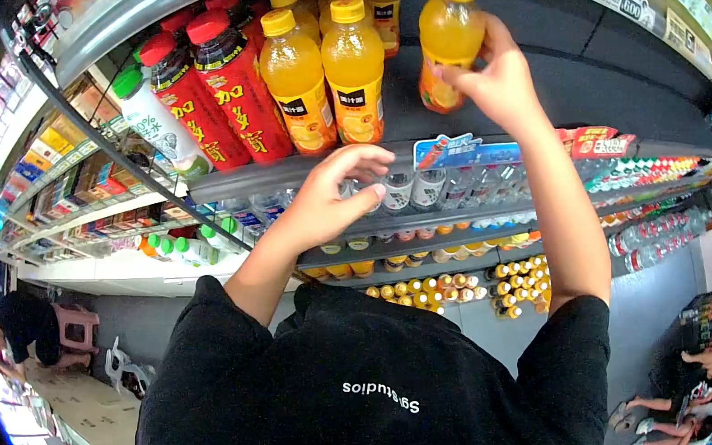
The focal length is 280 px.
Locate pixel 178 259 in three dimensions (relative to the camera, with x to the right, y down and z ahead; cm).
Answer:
(-54.3, 11.4, 71.7)

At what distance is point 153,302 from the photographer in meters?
1.426

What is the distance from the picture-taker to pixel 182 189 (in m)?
0.380

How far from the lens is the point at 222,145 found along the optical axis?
323 mm

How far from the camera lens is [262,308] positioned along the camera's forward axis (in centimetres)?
32.7

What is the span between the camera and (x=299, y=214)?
27.3cm

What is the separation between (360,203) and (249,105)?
162mm

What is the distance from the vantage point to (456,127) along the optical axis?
35.6 cm

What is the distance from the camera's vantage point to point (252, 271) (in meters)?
0.299

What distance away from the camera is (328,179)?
10.37 inches

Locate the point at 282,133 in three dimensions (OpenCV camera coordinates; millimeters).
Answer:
(-95, -113, 335)

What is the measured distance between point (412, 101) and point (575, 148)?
30.9 cm

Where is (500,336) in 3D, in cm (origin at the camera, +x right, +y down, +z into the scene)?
(78.8, 64.0, 129.7)

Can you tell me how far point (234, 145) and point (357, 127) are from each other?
0.164 meters

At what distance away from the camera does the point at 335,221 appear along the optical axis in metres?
0.262
